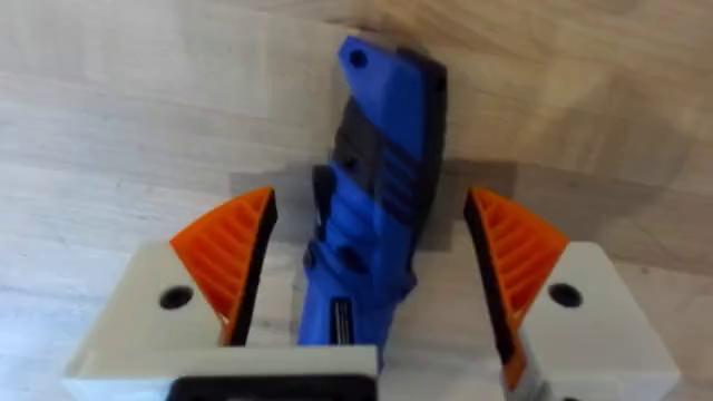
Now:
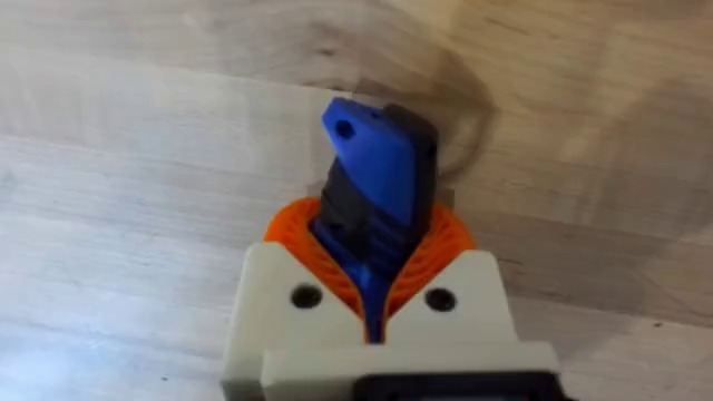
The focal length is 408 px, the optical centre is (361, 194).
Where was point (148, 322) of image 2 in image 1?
hidden
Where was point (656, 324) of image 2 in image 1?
[644, 270]
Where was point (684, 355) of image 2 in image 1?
[667, 302]
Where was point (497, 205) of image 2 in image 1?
[508, 152]
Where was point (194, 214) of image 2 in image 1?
[201, 161]
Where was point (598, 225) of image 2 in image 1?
[600, 173]
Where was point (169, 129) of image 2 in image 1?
[181, 68]
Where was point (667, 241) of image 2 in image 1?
[660, 189]
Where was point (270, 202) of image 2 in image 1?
[283, 148]
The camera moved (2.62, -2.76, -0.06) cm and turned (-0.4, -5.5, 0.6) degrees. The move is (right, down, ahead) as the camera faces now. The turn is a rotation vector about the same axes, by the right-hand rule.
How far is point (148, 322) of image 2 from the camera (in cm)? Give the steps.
Same point in image 1: hidden, so can't triangulate
Depth ≈ 25.0 cm
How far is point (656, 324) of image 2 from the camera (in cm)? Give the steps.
Same point in image 1: (644, 270)
Lens distortion: small
With the camera's turn undone = (644, 270) rotated by (0.4, 5.5, -0.6) degrees = (707, 269)
Shift in y = 269 - 324 = -55 px
Pixels from centre = 269 - 194 = 75 px
Depth = (focal length × move down - pixels from centre × move ahead) / shift = (408 × (-2.76) - 75 × (-0.06)) / (-55) = (-1126.08 - (-4.5)) / (-55) = -1121.58 / (-55) = 20.4 cm
